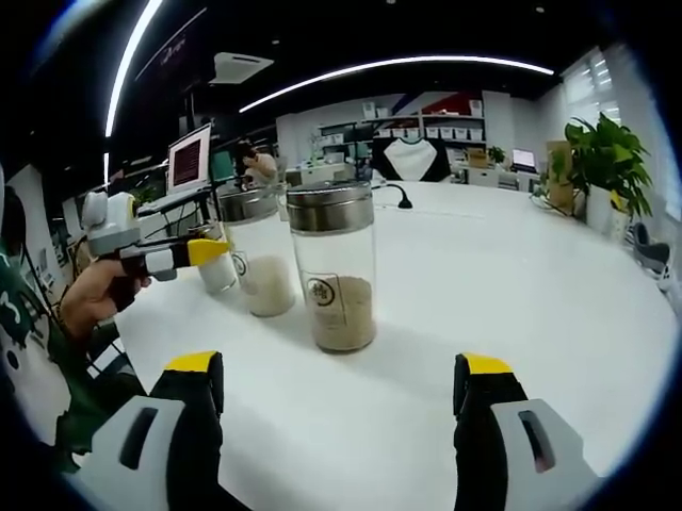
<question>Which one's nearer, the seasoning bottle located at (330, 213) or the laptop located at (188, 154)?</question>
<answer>seasoning bottle</answer>
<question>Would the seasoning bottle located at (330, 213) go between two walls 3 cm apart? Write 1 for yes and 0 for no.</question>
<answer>0</answer>
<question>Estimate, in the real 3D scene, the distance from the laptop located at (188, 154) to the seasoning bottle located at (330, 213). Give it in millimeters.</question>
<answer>900</answer>
